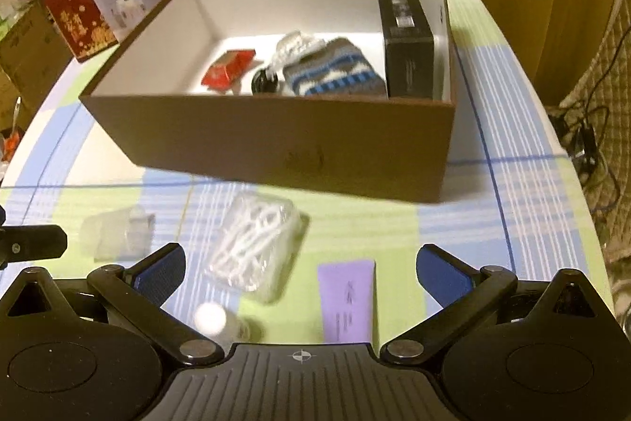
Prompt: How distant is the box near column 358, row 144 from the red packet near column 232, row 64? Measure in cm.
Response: Looks like 24.2 centimeters.

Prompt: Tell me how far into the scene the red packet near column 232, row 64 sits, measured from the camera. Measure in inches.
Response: Around 16.6 inches.

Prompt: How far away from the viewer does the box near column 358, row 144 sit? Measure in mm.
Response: Roughly 244 millimeters from the viewpoint.

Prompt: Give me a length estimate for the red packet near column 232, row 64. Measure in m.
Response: I'd say 0.065 meters.

